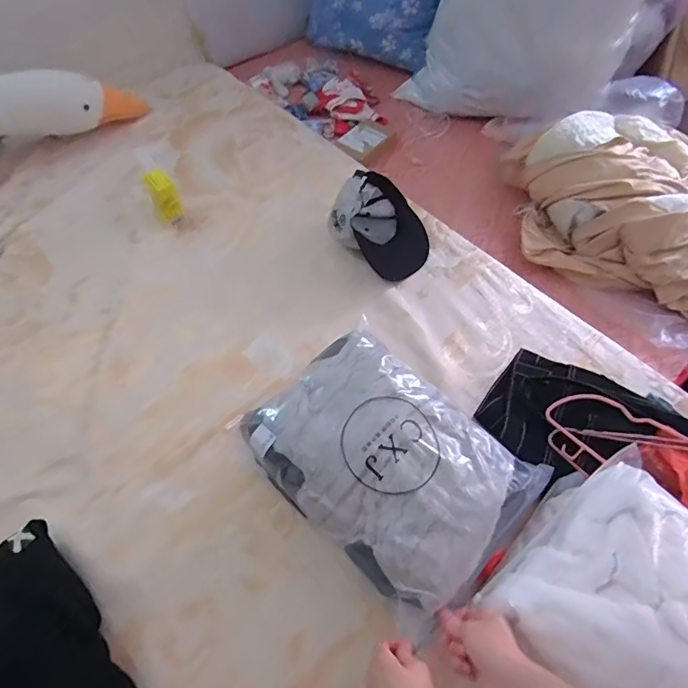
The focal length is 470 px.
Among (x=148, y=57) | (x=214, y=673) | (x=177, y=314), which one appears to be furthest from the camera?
(x=148, y=57)

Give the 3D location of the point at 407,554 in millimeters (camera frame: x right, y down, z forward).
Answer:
(77, 256, 574)

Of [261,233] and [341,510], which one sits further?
[261,233]

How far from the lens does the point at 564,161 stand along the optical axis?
3.810ft

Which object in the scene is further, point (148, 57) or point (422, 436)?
point (148, 57)

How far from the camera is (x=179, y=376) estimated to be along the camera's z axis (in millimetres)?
837

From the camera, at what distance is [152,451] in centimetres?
77.4

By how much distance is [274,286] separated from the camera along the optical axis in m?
0.926

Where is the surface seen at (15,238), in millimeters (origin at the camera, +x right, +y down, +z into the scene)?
(-721, -232, 1040)

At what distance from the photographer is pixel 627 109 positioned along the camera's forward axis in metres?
1.379

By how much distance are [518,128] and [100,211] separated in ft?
4.057

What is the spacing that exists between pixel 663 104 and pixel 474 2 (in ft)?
2.010

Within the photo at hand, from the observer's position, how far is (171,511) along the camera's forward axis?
737 mm

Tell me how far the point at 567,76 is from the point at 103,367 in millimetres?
1451

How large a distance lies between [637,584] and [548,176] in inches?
38.50

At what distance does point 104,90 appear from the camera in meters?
1.162

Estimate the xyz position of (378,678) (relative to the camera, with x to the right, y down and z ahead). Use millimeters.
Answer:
(36, 354, 501)

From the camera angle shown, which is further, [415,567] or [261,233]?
[261,233]

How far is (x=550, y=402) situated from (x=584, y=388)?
0.064m

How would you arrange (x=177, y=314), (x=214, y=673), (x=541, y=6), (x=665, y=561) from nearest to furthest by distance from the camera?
1. (x=665, y=561)
2. (x=214, y=673)
3. (x=177, y=314)
4. (x=541, y=6)

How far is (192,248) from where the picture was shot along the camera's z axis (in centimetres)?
101.5

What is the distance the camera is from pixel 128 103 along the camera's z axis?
1207 mm

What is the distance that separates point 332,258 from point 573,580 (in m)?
0.689
